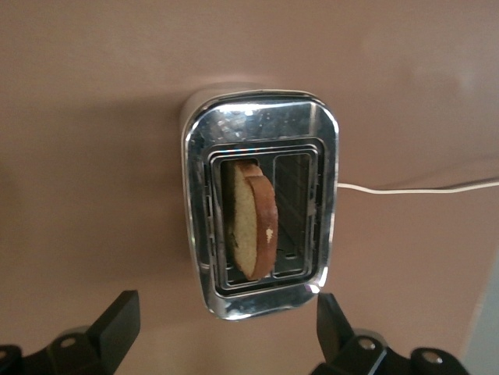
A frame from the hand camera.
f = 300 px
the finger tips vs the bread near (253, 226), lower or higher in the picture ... Lower
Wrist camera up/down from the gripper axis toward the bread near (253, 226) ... Up
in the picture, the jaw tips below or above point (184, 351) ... Above
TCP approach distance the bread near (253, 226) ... 93 mm
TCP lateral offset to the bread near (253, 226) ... Right: 14 mm
